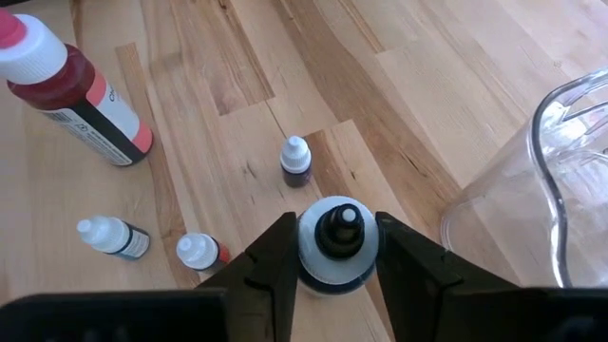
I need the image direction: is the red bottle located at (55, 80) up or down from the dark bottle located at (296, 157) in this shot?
up
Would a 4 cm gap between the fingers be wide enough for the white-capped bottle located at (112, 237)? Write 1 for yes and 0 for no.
1
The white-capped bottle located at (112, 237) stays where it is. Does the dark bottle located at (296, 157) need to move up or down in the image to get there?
down
